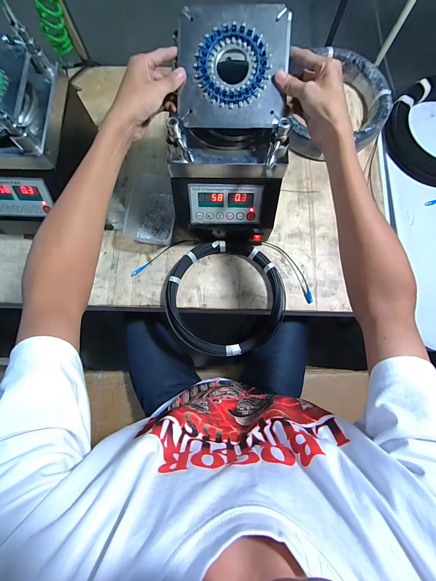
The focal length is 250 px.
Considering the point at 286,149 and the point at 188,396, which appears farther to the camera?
the point at 188,396

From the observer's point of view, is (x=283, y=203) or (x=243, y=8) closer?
(x=243, y=8)

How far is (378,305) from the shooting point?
0.313m

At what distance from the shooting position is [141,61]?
351 millimetres

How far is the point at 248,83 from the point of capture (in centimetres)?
38.5

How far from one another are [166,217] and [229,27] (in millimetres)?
390

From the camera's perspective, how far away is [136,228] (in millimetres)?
669

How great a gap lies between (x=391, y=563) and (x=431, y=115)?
42.53 inches

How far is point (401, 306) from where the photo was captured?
1.004 feet

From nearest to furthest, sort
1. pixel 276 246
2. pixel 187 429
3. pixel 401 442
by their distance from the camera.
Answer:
1. pixel 401 442
2. pixel 187 429
3. pixel 276 246

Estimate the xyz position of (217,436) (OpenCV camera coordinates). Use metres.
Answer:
(-0.001, 0.186, 0.317)

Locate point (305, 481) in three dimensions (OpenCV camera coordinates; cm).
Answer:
(7.6, 16.6, 21.6)

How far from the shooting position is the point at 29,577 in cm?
14.2

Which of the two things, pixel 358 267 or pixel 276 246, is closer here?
pixel 358 267

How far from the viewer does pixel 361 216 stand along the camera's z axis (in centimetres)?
32.9

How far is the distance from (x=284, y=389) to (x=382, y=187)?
2.007 ft

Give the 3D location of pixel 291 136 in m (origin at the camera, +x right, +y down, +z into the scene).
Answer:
(0.200, -0.416, 0.671)

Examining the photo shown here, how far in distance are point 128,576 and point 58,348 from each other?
18.4 cm

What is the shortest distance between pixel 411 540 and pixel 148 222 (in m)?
0.691

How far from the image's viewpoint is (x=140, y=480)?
213mm

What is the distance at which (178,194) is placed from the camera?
50.9 cm

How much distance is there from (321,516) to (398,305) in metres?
0.243

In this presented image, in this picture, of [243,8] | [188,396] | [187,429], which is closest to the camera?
[187,429]
